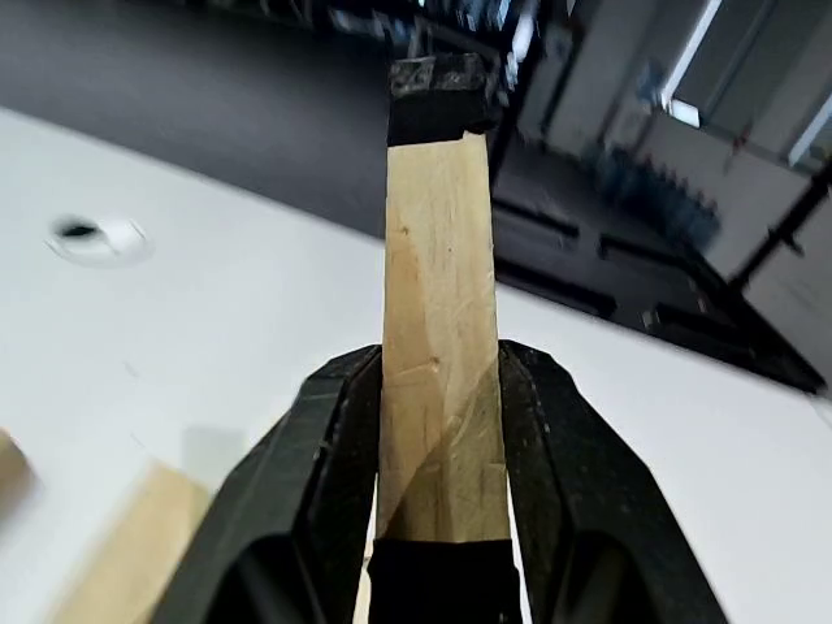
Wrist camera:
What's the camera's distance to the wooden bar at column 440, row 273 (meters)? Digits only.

0.101

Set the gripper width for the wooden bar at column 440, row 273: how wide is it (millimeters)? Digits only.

27

